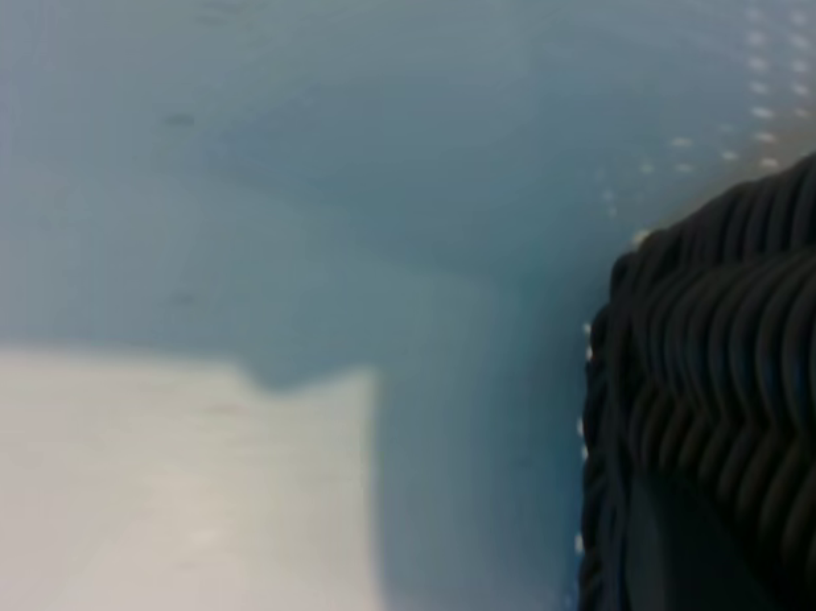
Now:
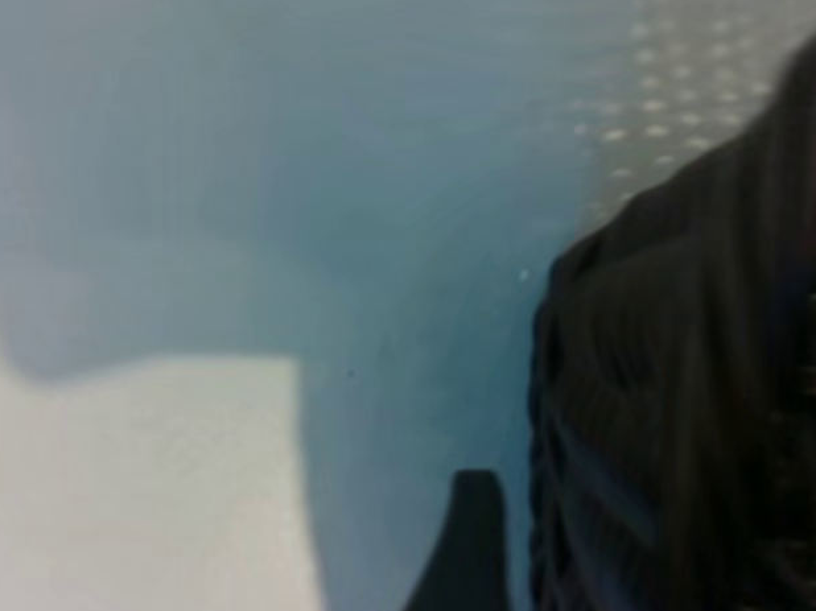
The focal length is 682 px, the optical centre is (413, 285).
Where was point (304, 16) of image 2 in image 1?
out of view
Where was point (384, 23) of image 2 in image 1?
out of view
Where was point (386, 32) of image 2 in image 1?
out of view
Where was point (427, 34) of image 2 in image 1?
out of view
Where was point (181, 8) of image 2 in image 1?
out of view
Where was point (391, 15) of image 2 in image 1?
out of view
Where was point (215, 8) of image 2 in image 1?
out of view
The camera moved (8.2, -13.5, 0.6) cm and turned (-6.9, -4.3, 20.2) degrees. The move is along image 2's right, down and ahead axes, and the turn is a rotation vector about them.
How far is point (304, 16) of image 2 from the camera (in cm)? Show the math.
Match in image 1: out of view, so can't triangulate
Estimated depth ≈ 17.3 cm
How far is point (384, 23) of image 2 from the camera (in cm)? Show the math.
Match in image 1: out of view, so can't triangulate
Estimated depth ≈ 17.5 cm
